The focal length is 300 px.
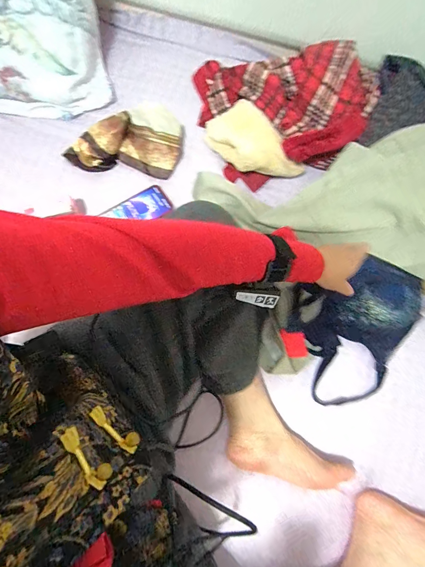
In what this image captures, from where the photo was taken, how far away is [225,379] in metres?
0.485

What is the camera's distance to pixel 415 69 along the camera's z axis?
613 millimetres

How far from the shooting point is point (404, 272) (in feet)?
1.813

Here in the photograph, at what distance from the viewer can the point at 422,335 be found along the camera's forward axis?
1.911 ft

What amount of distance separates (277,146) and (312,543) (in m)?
0.697

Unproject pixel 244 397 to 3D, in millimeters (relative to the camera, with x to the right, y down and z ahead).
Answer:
(57, 199, 531)

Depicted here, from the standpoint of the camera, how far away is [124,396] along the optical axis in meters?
0.416

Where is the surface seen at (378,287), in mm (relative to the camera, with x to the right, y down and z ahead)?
(299, 7, 547)

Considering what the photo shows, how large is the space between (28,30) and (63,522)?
2.759 ft

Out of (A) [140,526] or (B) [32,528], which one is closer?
(B) [32,528]

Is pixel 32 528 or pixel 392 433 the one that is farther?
pixel 392 433

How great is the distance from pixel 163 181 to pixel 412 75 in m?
0.547

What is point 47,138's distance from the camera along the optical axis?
707mm

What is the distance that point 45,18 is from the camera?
616 millimetres

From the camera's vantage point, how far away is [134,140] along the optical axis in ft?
2.061

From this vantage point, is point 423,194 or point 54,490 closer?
point 54,490

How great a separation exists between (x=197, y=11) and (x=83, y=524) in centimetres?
108.1

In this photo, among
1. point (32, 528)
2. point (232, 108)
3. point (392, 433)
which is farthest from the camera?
point (232, 108)

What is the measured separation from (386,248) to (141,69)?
26.67 inches

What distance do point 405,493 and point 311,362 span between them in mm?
274

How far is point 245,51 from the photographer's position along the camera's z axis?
74.8 cm

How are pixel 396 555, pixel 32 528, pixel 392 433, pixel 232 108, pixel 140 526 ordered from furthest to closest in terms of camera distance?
pixel 232 108 > pixel 392 433 > pixel 396 555 > pixel 140 526 > pixel 32 528

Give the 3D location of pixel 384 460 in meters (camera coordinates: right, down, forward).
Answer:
(0.308, 0.316, 0.543)
